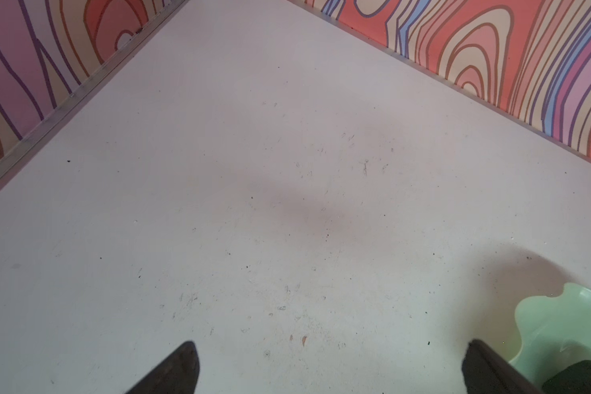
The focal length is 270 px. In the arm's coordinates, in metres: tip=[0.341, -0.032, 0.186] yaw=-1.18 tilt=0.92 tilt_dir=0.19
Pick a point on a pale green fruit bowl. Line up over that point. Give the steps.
Pale green fruit bowl: pixel (574, 327)
Where the gripper would land: (276, 347)
Offset right in the image ≈ 0.318 m
Offset up in the image ≈ 0.015 m
Image right, in the arm's axes = (cos(yaw), sin(yaw)) = (cos(-1.18), sin(-1.18)) = (0.381, -0.925)
Image up, in the arm's axes = (-sin(yaw), cos(yaw)) = (0.925, 0.381)
Move = offset right · image right + offset up · image up = 0.318 · (0.381, -0.925) + 0.015 · (0.925, 0.381) = (0.135, -0.288) m
Target = tip + move = (0.341, -0.032) + (0.135, -0.288) = (0.476, -0.320) m
Length of the move = √(0.135² + (-0.288)²) = 0.318 m
Lined up already (within 0.02 m)? 0.318 ≥ 0.02, so no
